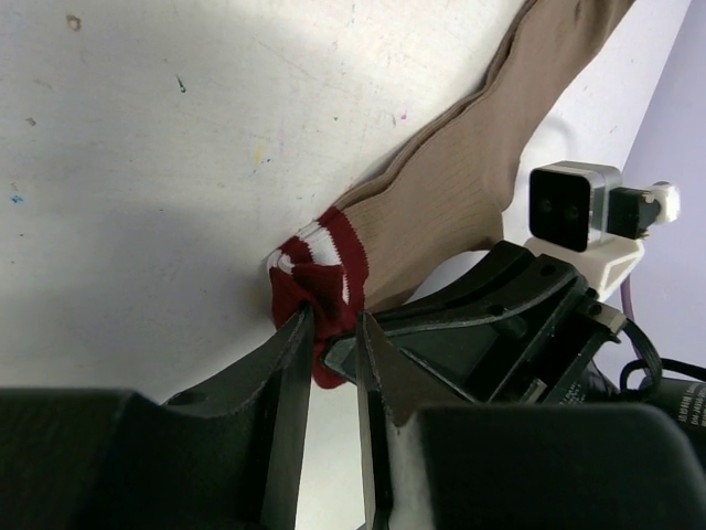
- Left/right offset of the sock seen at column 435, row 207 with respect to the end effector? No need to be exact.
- 5 cm to the right
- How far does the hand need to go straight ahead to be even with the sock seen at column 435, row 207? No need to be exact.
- around 8 cm
